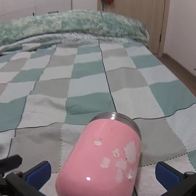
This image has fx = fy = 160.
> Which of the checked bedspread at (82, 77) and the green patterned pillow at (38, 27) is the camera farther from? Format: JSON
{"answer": "green patterned pillow"}
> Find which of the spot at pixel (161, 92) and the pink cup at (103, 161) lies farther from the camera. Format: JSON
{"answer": "spot at pixel (161, 92)"}
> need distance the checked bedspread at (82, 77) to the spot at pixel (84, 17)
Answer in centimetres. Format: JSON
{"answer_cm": 51.7}
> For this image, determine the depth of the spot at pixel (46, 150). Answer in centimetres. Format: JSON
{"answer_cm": 24.0}
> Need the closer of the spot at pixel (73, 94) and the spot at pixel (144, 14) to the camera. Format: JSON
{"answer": "spot at pixel (73, 94)"}
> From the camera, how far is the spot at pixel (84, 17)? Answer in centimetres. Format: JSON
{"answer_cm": 80.2}
